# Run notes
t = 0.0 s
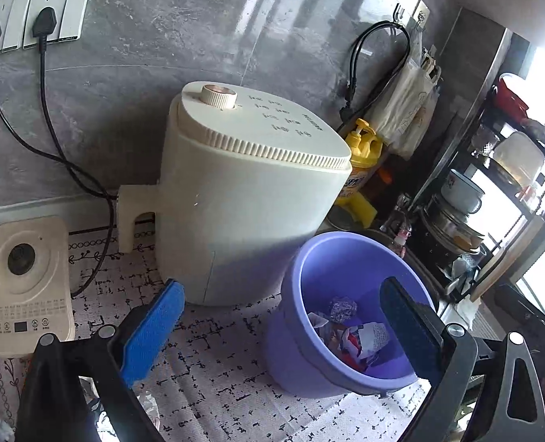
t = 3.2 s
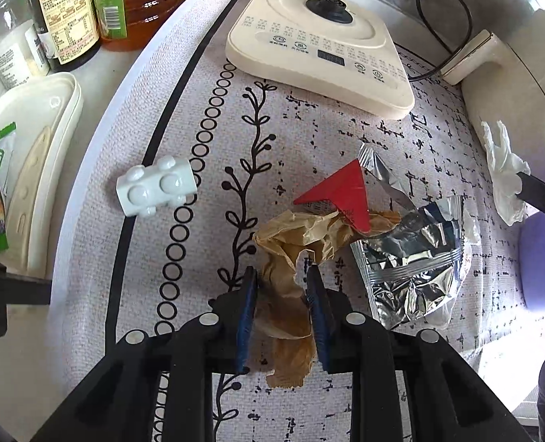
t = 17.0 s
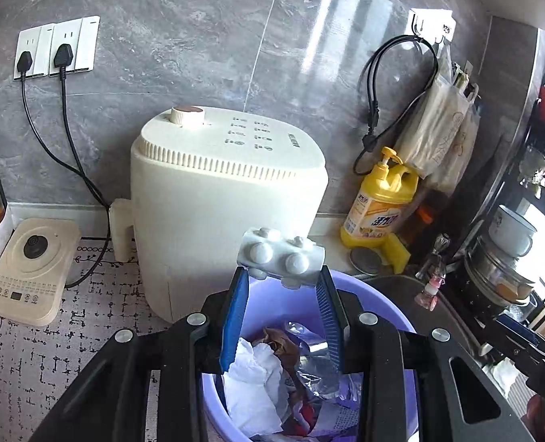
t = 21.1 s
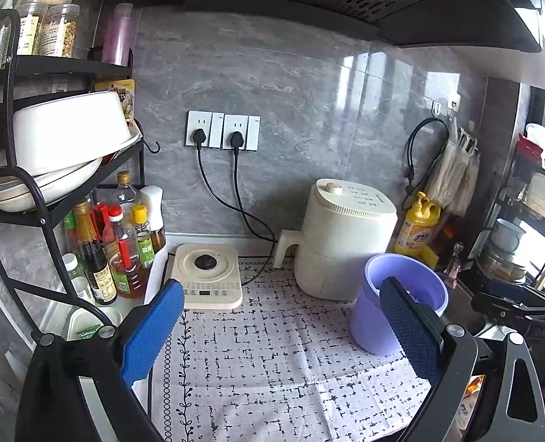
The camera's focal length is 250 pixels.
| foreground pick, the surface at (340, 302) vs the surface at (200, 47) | the surface at (200, 47) |
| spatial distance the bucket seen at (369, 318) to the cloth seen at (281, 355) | 188 millimetres |
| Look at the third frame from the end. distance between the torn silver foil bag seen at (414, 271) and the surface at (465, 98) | 316 millimetres |
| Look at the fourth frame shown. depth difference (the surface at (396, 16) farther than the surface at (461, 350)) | 266 millimetres |
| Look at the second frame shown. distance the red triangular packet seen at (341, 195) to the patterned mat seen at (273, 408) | 127 millimetres |
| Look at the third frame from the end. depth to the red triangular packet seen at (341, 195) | 122 millimetres |
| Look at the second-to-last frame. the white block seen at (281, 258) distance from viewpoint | 113 millimetres |
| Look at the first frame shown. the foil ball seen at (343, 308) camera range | 330 millimetres |
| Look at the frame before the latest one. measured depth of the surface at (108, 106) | 293 millimetres |
